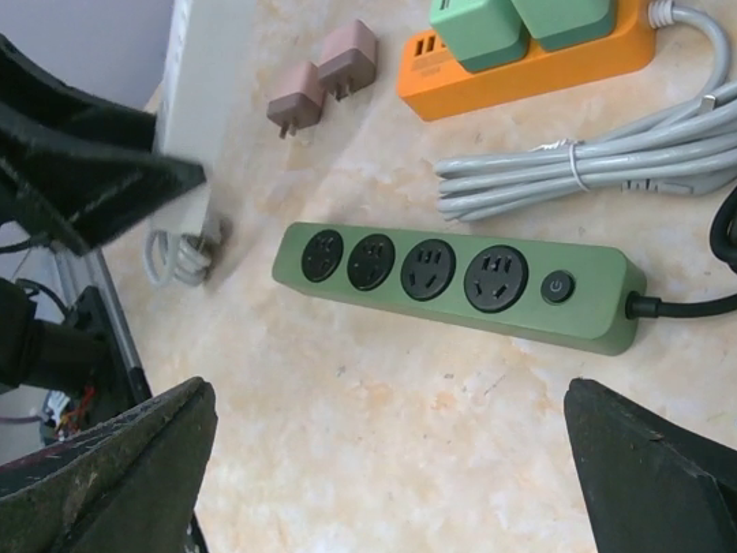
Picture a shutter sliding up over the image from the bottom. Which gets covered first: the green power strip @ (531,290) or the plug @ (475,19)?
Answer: The green power strip.
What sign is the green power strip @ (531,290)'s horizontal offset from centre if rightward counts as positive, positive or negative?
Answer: Positive.
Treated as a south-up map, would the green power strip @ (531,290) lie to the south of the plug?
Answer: No.
